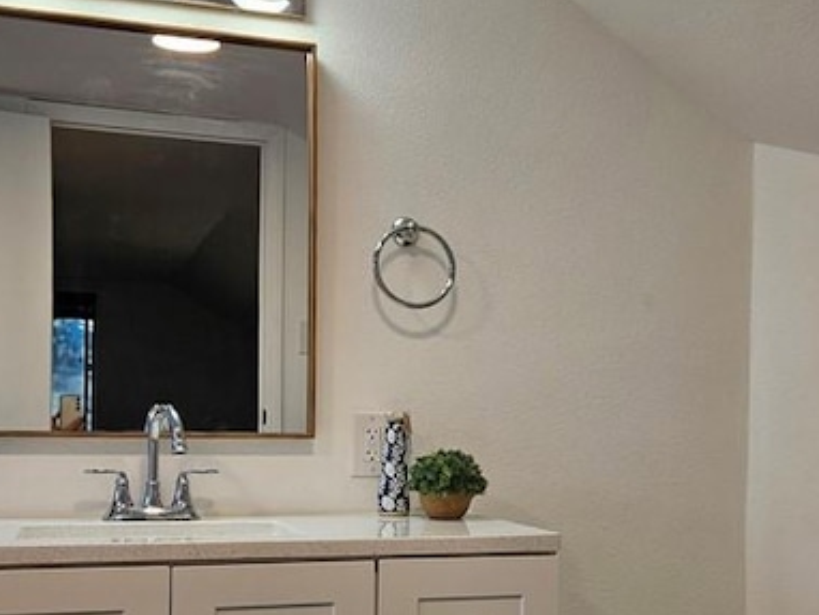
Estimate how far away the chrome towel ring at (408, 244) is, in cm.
267.6
